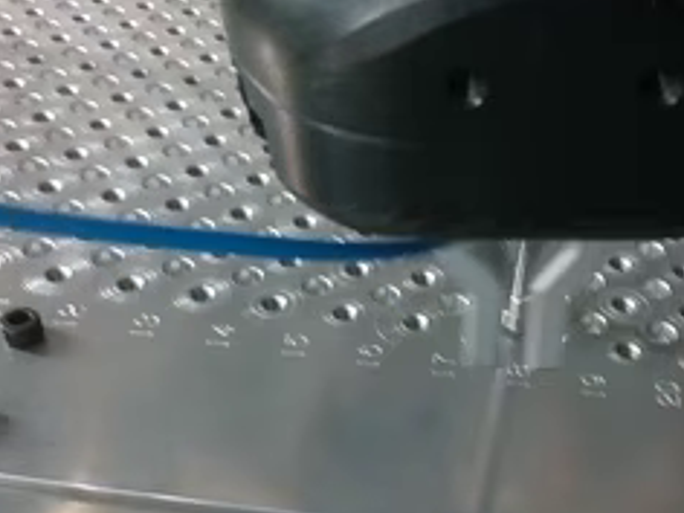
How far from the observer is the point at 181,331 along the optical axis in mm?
240

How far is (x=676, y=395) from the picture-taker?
22.4cm

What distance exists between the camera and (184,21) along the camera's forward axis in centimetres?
39.2

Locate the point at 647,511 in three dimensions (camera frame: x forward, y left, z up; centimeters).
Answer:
(19.5, -7.0, -5.9)

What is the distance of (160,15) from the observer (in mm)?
397

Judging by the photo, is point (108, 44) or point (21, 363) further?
point (108, 44)

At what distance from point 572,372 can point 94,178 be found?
0.547 feet

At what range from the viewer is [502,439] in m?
0.21

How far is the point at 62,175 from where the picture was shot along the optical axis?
0.972 feet

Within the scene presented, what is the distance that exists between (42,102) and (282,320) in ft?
0.48

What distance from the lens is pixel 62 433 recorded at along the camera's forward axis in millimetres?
212

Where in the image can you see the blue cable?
(117,230)

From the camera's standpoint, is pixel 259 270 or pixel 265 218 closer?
pixel 259 270

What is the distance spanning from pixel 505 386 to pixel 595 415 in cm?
2.4

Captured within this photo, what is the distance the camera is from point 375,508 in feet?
0.64

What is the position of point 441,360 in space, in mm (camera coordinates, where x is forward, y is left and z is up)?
(233, -27, -28)

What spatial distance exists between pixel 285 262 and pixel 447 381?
6.6 centimetres

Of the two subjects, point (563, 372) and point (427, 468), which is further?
point (563, 372)
